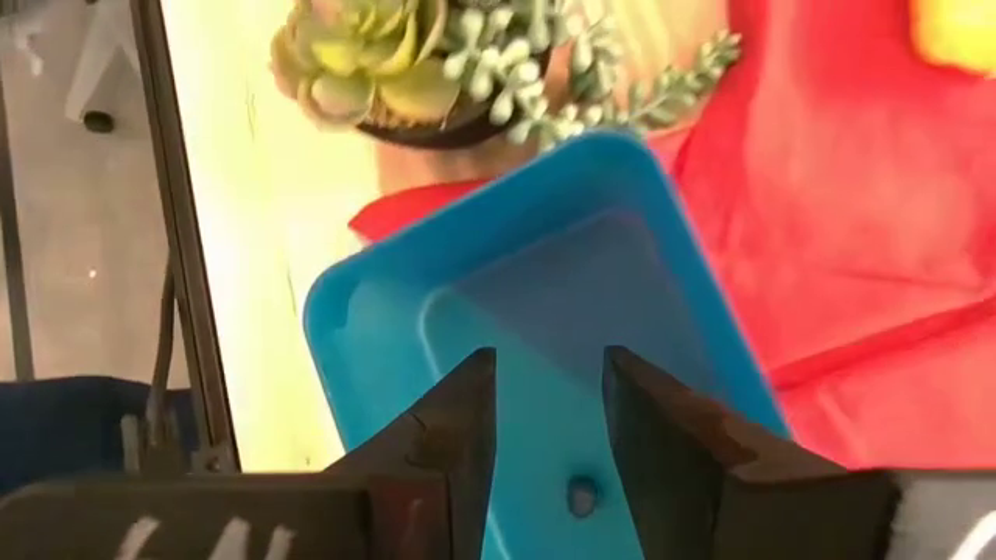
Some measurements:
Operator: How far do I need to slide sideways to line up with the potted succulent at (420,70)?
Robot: 4.0cm left, roughly.
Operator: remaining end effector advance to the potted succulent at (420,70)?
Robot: That'd be 8.7cm.
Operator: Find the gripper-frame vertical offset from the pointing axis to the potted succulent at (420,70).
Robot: It's 6.2cm up in the gripper's frame.
